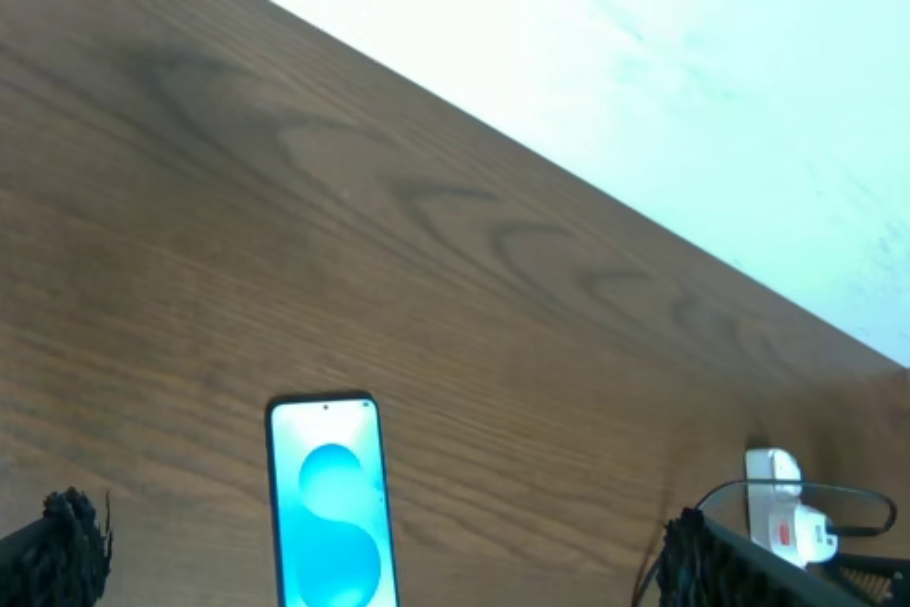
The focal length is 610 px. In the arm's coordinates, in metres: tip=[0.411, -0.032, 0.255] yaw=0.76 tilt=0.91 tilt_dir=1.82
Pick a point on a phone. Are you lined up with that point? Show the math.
Phone: at (331, 516)
Going straight down, the gripper lands at: (110, 526)
Gap right in the image ≈ 0.122 m
Gap up in the image ≈ 0.007 m
Image right, in the arm's axes = (cos(yaw), sin(yaw)) = (cos(0.76), sin(0.76)) = (0.725, 0.689)
Image up, in the arm's axes = (-sin(yaw), cos(yaw)) = (-0.689, 0.725)
Move = gap right * image right + gap up * image up = 0.122 * (0.725, 0.689) + 0.007 * (-0.689, 0.725) = (0.084, 0.089) m
Goal = tip + move = (0.411, -0.032) + (0.084, 0.089) = (0.495, 0.057) m
Distance to move = sqrt(0.084^2 + 0.089^2) = 0.122 m
Lined up (within 0.02 m)? 0.122 >= 0.02, so no
